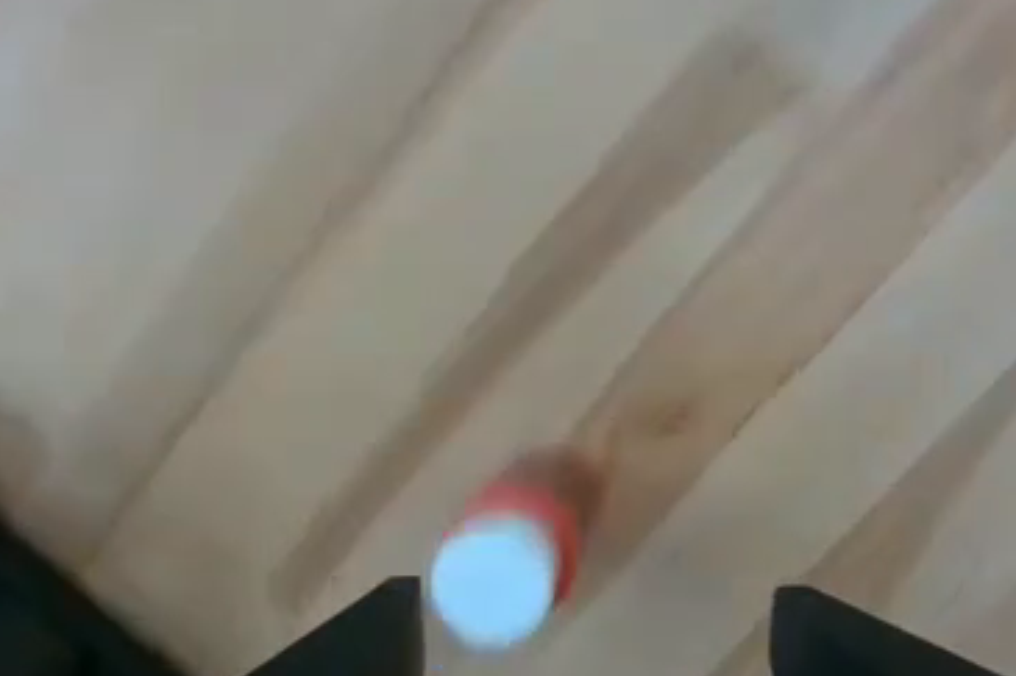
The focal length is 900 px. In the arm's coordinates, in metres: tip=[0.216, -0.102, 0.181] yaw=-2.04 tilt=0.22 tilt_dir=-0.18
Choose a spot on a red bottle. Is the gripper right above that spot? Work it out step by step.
Red bottle: pixel (510, 557)
Spot straight below the gripper: (587, 446)
Offset right in the image ≈ -0.017 m
Offset up in the image ≈ -0.013 m
Image right, in the arm's axes = (cos(yaw), sin(yaw)) = (cos(-2.04), sin(-2.04)) = (-0.452, -0.892)
Image up, in the arm's axes = (-sin(yaw), cos(yaw)) = (0.892, -0.452)
Move = offset right × image right + offset up × image up = -0.017 × (-0.452, -0.892) + (-0.013) × (0.892, -0.452) = (-0.004, 0.021) m
Goal = tip + move = (0.216, -0.102) + (-0.004, 0.021) = (0.212, -0.081) m
Distance to move = √((-0.004)² + 0.021²) = 0.021 m
Lined up (within 0.02 m)? 0.021 ≥ 0.02, so no
